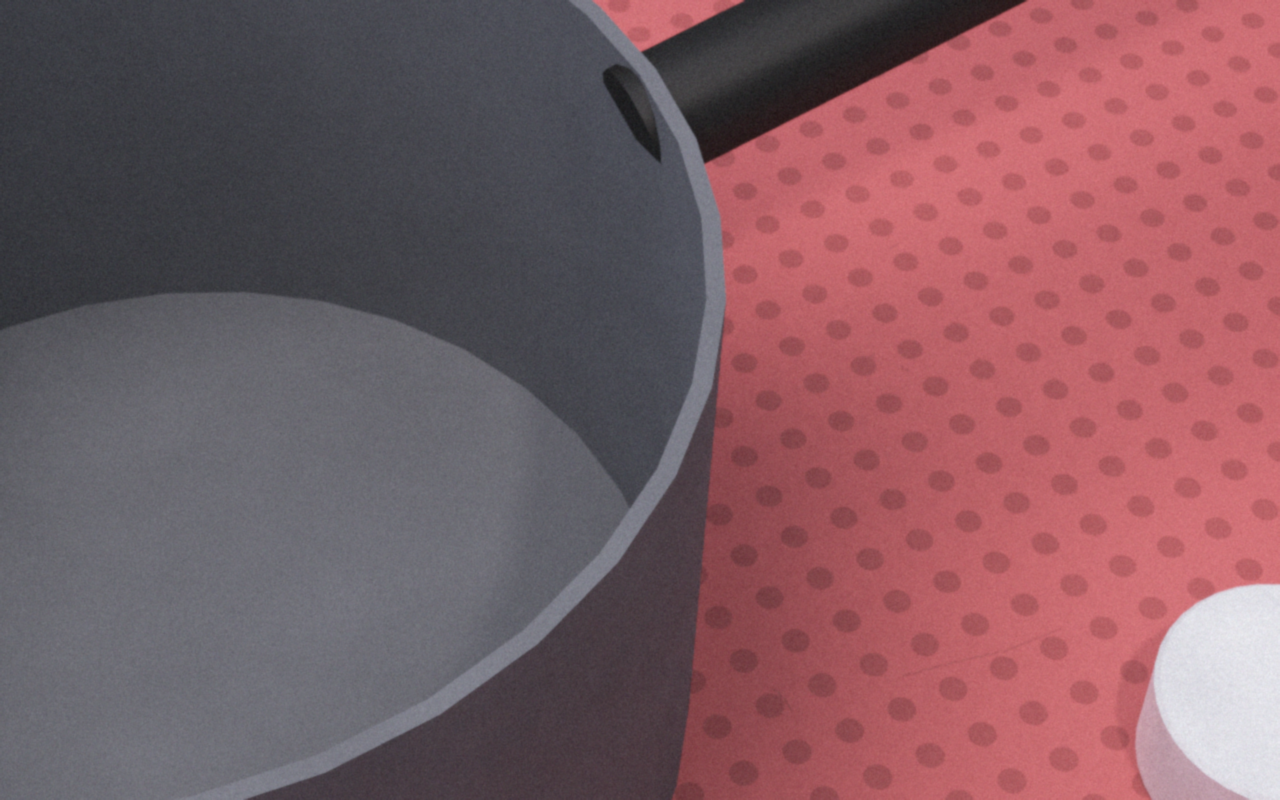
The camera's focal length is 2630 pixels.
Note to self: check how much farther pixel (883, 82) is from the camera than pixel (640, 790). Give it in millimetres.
about 156 mm
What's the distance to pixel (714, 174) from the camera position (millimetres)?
about 577 mm
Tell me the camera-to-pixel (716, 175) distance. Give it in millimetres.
about 577 mm
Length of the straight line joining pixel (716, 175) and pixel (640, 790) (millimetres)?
about 180 mm
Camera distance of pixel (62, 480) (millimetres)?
about 517 mm
